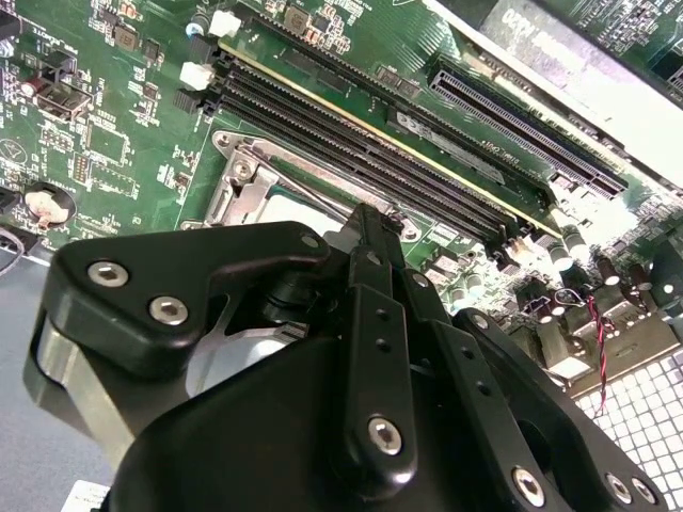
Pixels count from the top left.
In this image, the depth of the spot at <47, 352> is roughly 7.2 centimetres.
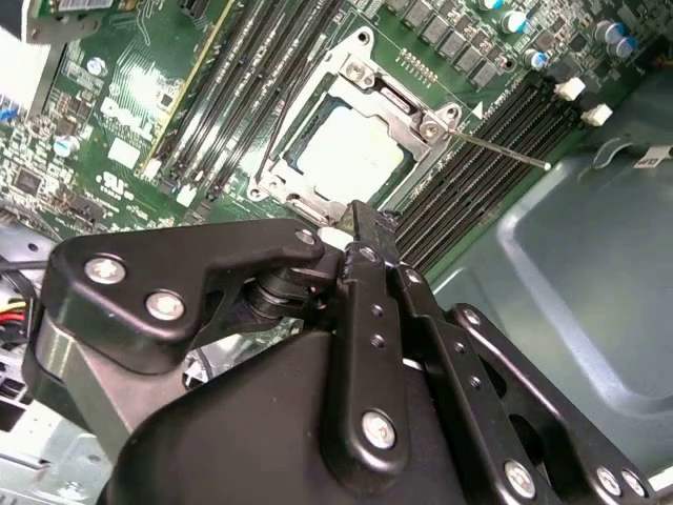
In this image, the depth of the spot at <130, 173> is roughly 22.0 centimetres.
